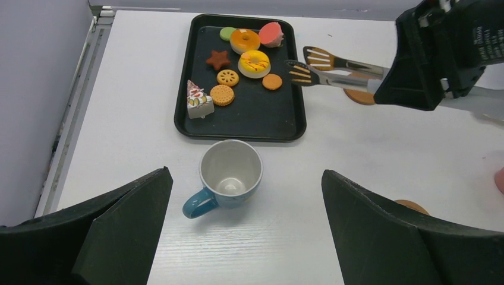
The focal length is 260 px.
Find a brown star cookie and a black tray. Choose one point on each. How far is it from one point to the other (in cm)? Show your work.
Brown star cookie: at (217, 60), depth ≈ 54.5 cm
Black tray: at (263, 117), depth ≈ 50.2 cm
Gap across the image ≈ 15.7 cm
Depth gap = 54.5 - 50.2 = 4.3 cm
Total distance = sqrt(gap across the image^2 + depth gap^2) = sqrt(15.7^2 + 4.3^2) = 16.3 cm
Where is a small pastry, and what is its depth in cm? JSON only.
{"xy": [245, 41], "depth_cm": 56.4}
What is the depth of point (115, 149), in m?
0.441
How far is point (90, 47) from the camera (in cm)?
58.9
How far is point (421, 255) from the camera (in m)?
0.061
